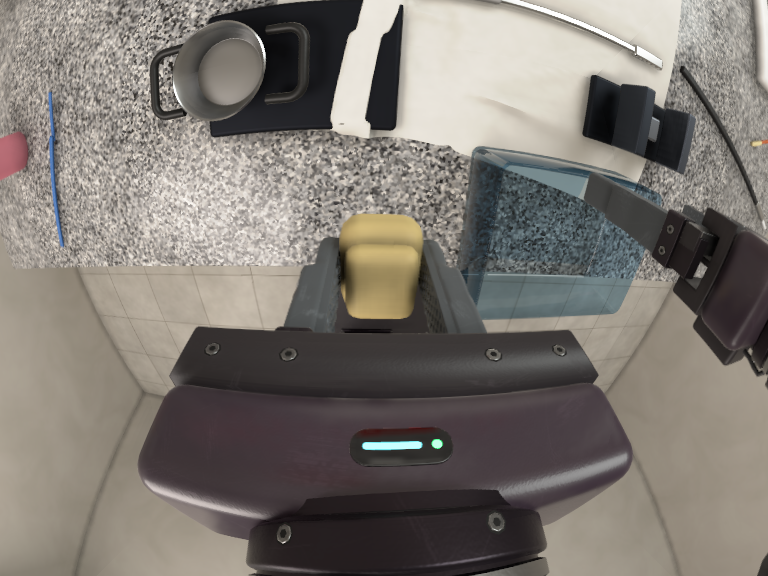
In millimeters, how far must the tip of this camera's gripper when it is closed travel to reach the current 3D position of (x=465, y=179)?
215

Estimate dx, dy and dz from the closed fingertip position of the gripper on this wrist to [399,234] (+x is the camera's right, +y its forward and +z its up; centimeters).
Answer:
(0.9, -2.7, 0.6)

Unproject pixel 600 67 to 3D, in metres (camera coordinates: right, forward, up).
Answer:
(0.255, 0.234, 0.260)

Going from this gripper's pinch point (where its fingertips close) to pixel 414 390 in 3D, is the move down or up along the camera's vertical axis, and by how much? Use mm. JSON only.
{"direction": "down", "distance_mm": 40}

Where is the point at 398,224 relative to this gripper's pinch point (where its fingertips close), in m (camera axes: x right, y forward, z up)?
(0.009, -0.025, 0.011)

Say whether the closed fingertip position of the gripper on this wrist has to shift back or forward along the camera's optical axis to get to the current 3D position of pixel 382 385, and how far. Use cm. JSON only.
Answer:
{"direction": "back", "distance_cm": 9.8}

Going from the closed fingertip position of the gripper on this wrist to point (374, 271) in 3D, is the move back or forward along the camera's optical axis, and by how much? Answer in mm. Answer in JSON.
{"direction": "back", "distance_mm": 34}

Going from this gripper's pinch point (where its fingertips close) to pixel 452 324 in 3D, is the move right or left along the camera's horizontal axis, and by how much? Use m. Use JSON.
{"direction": "right", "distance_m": 0.026}

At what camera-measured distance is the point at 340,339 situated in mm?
76

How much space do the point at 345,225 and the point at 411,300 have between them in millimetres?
46

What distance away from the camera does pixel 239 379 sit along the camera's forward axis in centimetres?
6.3

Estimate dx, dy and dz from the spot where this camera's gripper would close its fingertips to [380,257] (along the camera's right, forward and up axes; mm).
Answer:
(1, -35, -5)

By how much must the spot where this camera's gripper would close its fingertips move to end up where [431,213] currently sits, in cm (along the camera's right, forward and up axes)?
(5.7, 18.6, 6.9)

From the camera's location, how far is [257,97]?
249 mm

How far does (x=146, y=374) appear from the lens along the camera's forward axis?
1638mm

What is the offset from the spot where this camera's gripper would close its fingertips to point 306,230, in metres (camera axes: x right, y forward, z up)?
(-0.090, 0.192, 0.051)

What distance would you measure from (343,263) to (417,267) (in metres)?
0.036

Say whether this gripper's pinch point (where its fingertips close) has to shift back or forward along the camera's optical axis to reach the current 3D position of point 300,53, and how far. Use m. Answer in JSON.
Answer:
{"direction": "forward", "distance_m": 0.046}

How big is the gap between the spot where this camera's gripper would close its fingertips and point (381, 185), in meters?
0.191

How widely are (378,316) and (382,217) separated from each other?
46mm
